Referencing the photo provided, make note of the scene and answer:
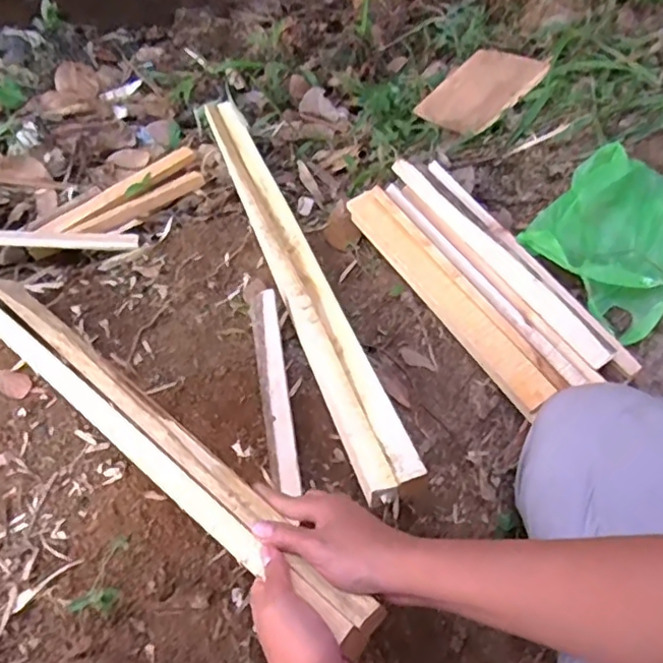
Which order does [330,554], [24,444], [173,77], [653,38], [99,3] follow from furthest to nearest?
1. [99,3]
2. [173,77]
3. [653,38]
4. [24,444]
5. [330,554]

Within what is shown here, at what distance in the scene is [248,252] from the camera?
3.019 feet

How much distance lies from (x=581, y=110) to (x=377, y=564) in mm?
763

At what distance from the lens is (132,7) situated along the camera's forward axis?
189.8 cm

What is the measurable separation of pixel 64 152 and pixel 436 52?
2.848 ft

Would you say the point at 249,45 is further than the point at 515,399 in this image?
Yes

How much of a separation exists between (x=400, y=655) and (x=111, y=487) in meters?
0.388

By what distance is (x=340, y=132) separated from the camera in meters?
1.216

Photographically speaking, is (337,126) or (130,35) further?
(130,35)

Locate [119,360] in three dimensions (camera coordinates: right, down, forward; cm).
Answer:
(-28.1, 3.8, 80.1)

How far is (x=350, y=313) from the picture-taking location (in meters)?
0.819

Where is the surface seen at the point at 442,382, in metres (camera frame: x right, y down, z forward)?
(0.138, 0.064, 0.750)

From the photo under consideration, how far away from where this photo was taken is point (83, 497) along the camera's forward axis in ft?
2.404

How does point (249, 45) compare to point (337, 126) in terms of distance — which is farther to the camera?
point (249, 45)

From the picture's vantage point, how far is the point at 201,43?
62.43 inches

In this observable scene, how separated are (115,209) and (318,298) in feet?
1.677

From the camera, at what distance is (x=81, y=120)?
4.392ft

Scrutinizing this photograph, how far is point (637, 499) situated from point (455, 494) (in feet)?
0.733

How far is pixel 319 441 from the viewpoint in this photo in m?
0.730

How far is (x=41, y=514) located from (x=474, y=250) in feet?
2.101

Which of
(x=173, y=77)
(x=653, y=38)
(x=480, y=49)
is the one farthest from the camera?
(x=173, y=77)

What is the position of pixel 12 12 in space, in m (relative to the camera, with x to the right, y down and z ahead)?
(-1.005, -1.005, 1.903)

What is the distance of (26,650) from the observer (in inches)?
27.25
